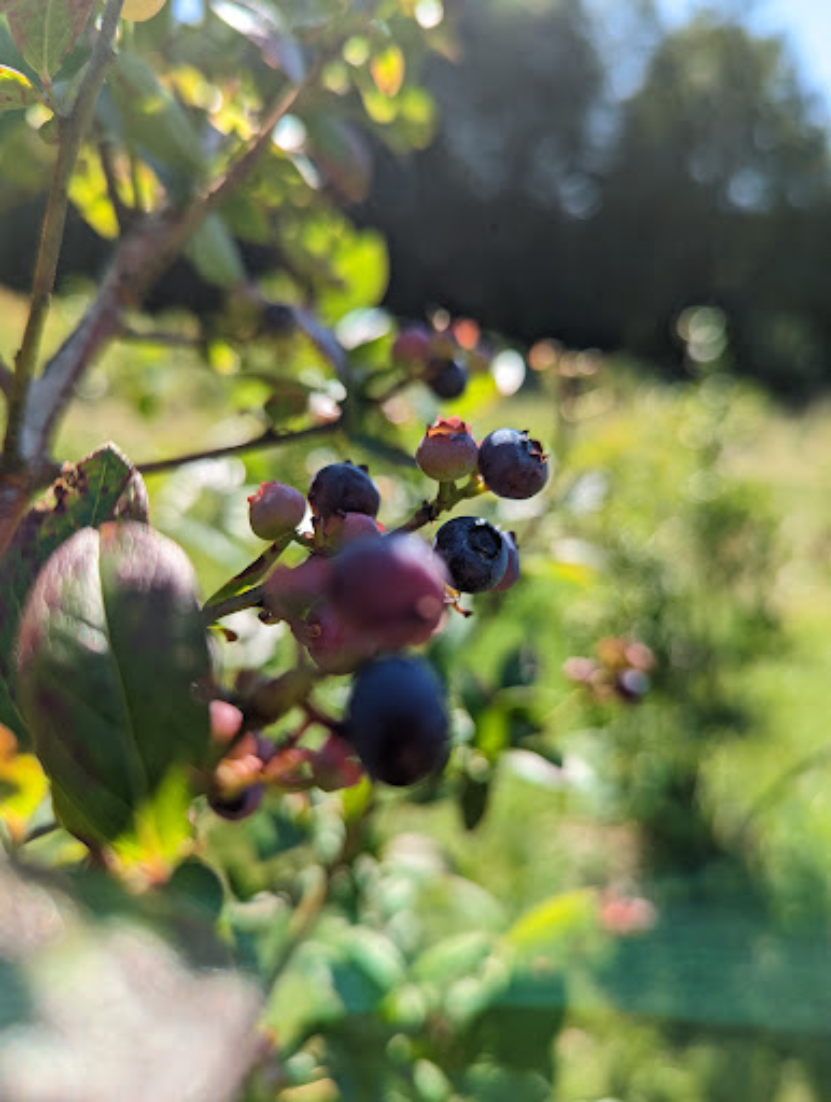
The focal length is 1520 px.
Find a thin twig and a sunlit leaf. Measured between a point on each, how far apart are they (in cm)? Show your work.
Thin twig: pixel (240, 448), depth ≈ 26.4 cm
Sunlit leaf: pixel (115, 685), depth ≈ 15.2 cm
Gap across the image ≈ 3.1 cm
Depth gap = 26.4 − 15.2 = 11.2 cm
Distance = √(gap across the image² + depth gap²) = √(3.1² + 11.2²) = 11.6 cm
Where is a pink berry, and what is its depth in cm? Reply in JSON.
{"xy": [390, 590], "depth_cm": 15.4}
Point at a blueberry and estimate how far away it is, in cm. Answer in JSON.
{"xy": [399, 719], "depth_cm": 15.9}
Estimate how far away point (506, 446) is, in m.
0.21
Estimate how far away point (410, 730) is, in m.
0.16
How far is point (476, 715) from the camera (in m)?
0.32
